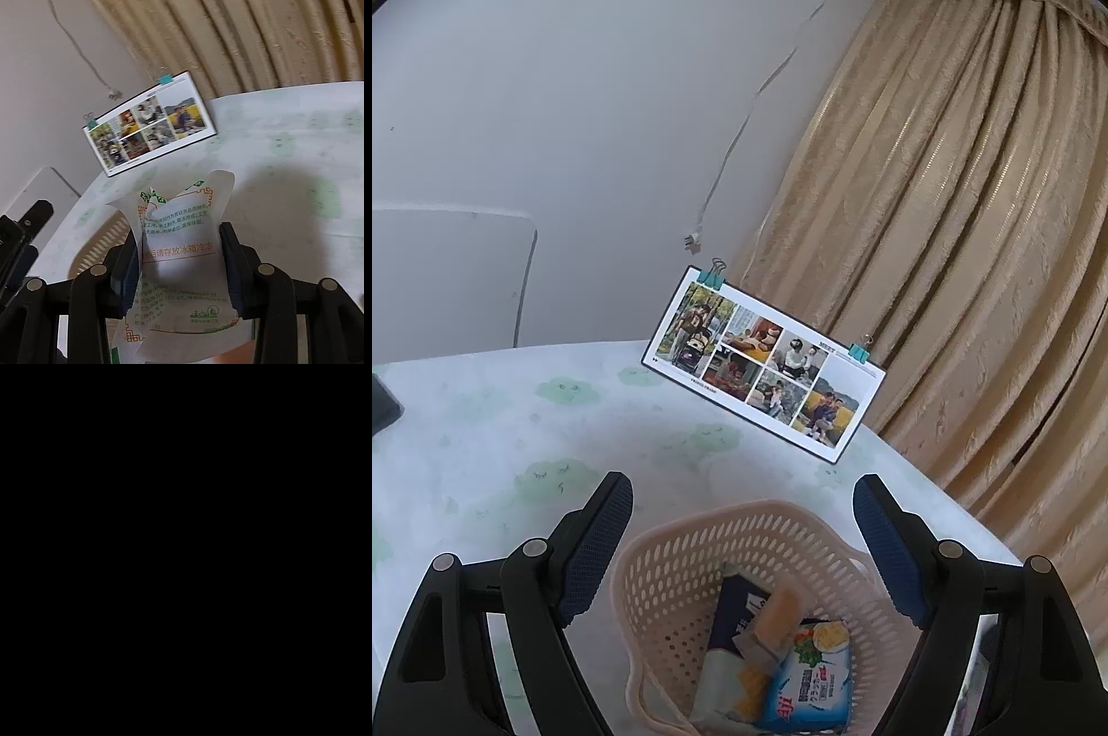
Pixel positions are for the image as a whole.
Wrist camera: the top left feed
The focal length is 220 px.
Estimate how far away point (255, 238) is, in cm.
23.6
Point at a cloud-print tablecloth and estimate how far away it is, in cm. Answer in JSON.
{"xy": [344, 158], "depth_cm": 24.1}
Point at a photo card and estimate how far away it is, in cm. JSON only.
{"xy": [147, 129], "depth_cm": 46.7}
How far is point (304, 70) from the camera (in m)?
0.72
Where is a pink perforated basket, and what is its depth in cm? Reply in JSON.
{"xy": [100, 244], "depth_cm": 26.4}
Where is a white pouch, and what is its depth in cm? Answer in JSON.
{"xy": [182, 251], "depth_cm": 10.5}
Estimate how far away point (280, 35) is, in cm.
64.0
